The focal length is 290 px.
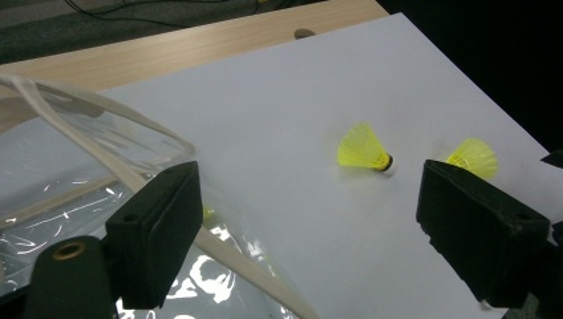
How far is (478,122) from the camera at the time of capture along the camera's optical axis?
0.515 meters

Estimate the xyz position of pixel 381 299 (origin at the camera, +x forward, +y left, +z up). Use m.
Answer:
(0.328, -0.114, -0.160)

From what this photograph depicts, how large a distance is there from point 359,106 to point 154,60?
0.326 metres

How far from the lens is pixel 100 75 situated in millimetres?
400

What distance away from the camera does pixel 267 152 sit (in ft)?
1.266

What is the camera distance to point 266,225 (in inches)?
13.34

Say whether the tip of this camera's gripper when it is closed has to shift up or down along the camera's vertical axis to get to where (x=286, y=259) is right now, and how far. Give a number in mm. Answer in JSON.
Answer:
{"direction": "down", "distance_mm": 106}

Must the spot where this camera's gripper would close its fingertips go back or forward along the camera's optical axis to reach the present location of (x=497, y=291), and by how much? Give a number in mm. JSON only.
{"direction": "back", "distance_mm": 45}

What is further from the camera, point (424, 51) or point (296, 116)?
point (424, 51)

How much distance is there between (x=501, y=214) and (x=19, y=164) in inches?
15.96

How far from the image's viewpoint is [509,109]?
627 mm

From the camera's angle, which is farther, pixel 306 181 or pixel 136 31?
pixel 136 31

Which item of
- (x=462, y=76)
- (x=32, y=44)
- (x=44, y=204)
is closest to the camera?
(x=44, y=204)

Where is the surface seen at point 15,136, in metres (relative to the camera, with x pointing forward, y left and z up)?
(0.315, 0.294, 0.026)

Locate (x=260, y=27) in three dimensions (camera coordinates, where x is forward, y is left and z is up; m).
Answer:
(0.531, 0.039, 0.245)

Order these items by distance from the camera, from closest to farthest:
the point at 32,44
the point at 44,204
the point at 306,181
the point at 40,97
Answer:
the point at 40,97, the point at 44,204, the point at 306,181, the point at 32,44

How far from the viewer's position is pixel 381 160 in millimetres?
387

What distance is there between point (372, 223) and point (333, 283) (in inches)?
3.70

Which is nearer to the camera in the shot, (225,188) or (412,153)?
(225,188)

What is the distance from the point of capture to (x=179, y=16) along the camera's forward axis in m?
1.415

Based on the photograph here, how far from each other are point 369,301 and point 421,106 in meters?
0.339

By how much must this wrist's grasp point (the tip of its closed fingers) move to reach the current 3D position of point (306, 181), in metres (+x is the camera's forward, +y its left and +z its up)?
(0.265, -0.022, -0.021)

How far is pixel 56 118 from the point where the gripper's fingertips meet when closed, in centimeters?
13.4

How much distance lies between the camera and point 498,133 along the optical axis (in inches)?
20.23

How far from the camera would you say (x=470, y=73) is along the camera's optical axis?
63.5cm

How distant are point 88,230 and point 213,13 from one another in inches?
57.37

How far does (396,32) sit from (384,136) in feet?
0.908
